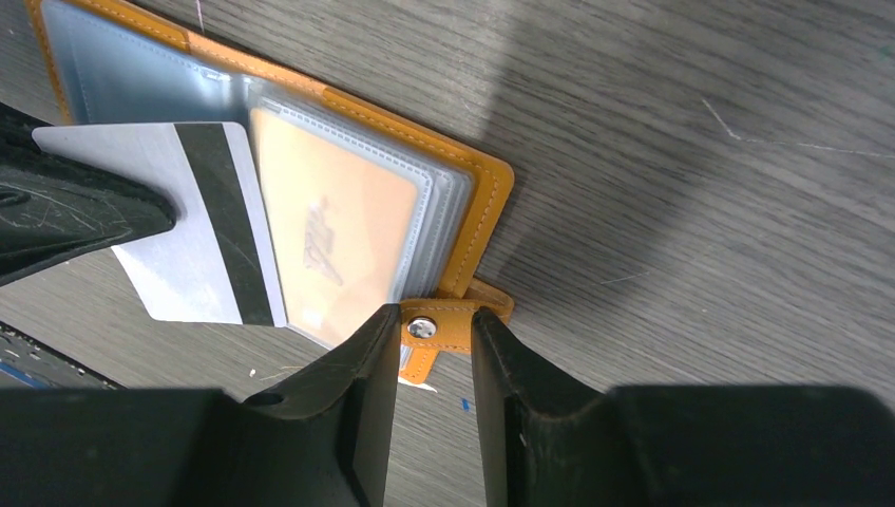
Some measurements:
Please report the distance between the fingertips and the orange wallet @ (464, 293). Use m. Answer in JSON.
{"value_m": 0.013}
